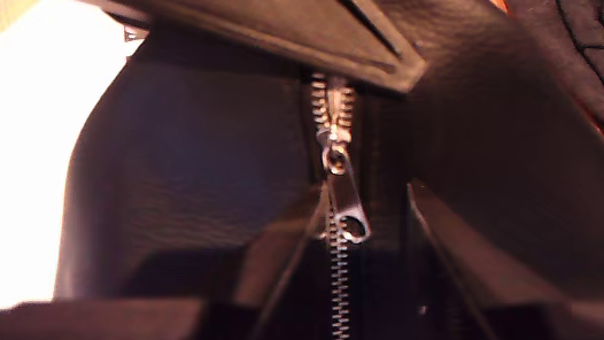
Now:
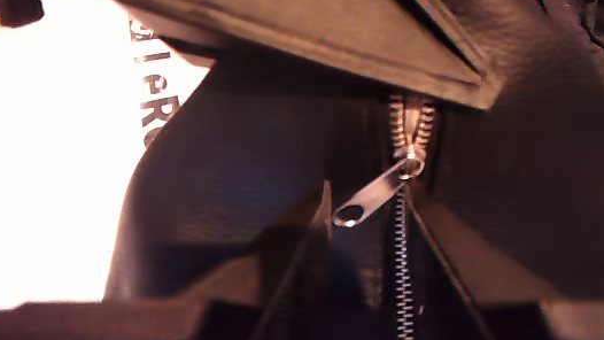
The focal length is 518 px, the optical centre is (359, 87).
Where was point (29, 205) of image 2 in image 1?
[37, 173]
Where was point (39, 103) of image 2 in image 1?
[56, 81]
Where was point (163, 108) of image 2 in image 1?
hidden
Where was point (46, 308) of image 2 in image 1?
on the gripper
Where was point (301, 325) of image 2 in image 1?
on the gripper
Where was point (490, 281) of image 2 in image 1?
on the gripper
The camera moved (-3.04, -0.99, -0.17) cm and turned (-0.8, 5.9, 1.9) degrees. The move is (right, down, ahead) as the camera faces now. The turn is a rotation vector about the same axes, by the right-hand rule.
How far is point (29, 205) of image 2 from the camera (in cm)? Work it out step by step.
In image 1: (37, 173)
Lens distortion: small
With the camera's turn undone = (37, 173) rotated by (0.8, -5.9, -1.9) degrees = (-38, 184)
Parallax in x = -38 - 29 = -67 px
Pixels from centre = -38 - 359 = -397 px
Depth = (focal length * move right - pixels from centre * move ahead) / parallax = (518 * (-3.04) - (-397) * (-0.17)) / (-67) = (-1574.72 - 67.49) / (-67) = -1642.21 / (-67) = 24.5 cm
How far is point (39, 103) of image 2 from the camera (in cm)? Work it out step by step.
In image 1: (56, 81)
Lens distortion: small
With the camera's turn undone = (56, 81) rotated by (0.8, -5.9, -1.9) degrees = (-21, 85)
Parallax in x = -21 - 39 = -60 px
Pixels from centre = -21 - 359 = -380 px
Depth = (focal length * move right - pixels from centre * move ahead) / parallax = (518 * (-3.04) - (-380) * (-0.17)) / (-60) = (-1574.72 - 64.6) / (-60) = -1639.32 / (-60) = 27.3 cm
